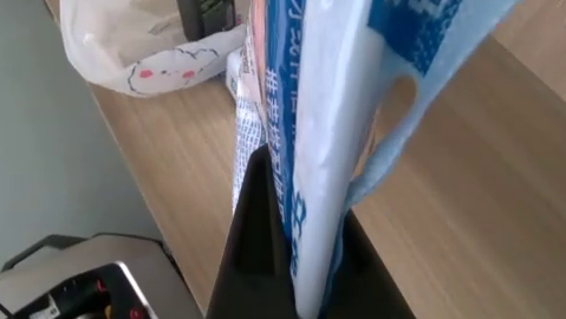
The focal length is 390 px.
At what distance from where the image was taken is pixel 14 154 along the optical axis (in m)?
1.225

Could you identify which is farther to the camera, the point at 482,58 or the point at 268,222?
the point at 482,58

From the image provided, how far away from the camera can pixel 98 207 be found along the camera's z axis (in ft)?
3.807

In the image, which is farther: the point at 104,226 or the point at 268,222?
the point at 104,226

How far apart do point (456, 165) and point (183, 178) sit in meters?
0.306

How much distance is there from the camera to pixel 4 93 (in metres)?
1.336

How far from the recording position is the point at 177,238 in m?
0.383

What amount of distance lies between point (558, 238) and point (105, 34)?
536 millimetres

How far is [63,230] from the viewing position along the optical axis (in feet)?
3.660

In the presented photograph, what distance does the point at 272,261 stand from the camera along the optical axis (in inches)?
3.25

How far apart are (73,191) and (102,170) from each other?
0.110m

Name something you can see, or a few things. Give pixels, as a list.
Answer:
- pouch (345,110)

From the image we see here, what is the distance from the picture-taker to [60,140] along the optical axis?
4.134ft

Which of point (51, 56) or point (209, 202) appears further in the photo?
point (51, 56)

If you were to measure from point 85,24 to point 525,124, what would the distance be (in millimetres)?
513

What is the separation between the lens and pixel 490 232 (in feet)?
1.381

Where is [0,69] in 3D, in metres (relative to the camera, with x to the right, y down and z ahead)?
(-1.070, -0.345, 1.386)

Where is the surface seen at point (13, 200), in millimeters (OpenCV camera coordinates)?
(-856, 128, 1149)
